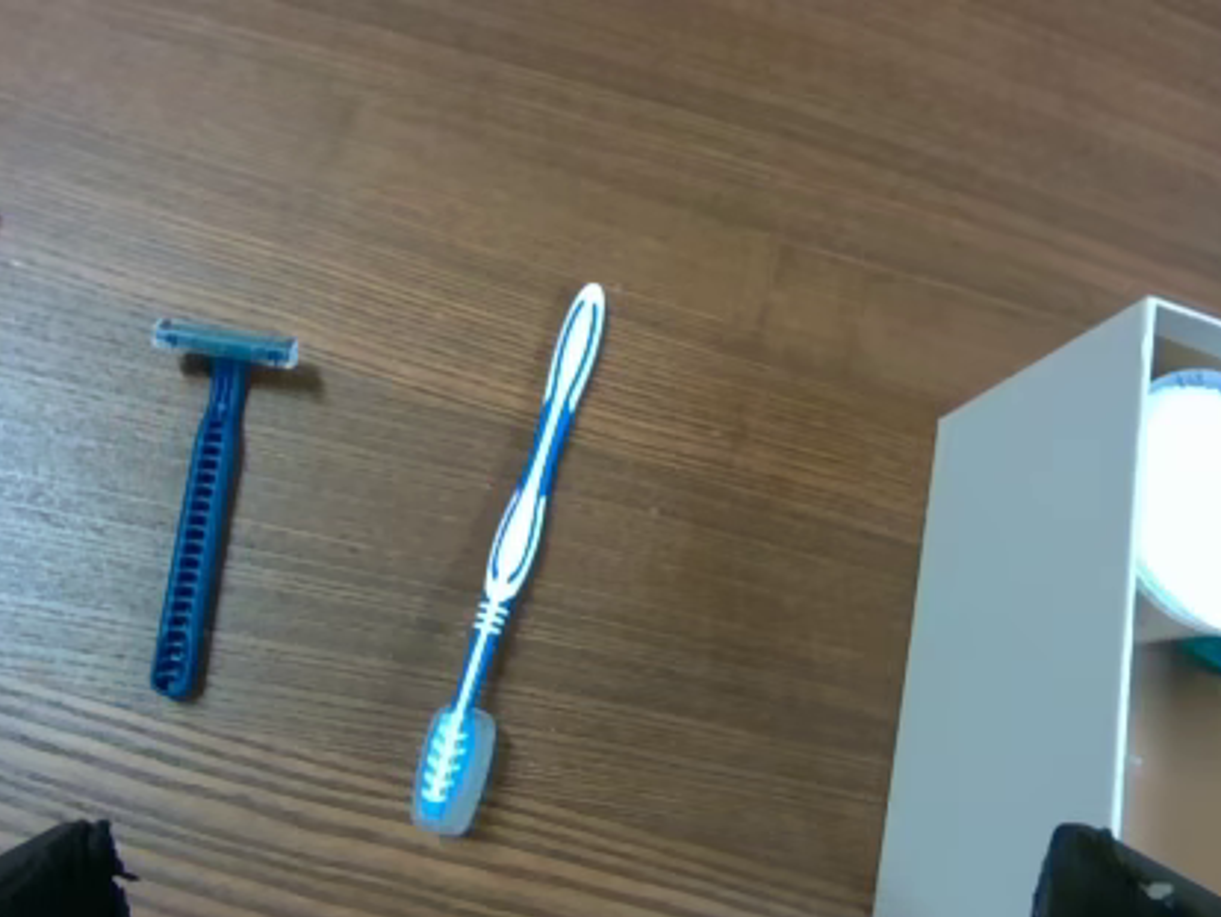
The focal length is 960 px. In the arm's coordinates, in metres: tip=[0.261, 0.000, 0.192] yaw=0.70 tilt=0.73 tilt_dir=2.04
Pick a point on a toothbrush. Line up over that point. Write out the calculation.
Toothbrush: at (458, 741)
Spot straight below the gripper: (442, 808)
Offset right in the image ≈ 0.004 m
Offset up in the image ≈ 0.019 m
Image right, in the arm's axes = (cos(yaw), sin(yaw)) = (cos(0.70), sin(0.70)) = (0.765, 0.644)
Image up, in the arm's axes = (-sin(yaw), cos(yaw)) = (-0.644, 0.765)
Move = offset right · image right + offset up · image up = 0.004 · (0.765, 0.644) + 0.019 · (-0.644, 0.765) = (-0.009, 0.017) m
New position = tip + move = (0.261, 0.000) + (-0.009, 0.017) = (0.252, 0.017) m
Distance to move = √((-0.009)² + 0.017²) = 0.019 m
Lined up before moving (within 0.02 m)? 0.019 < 0.02, so yes
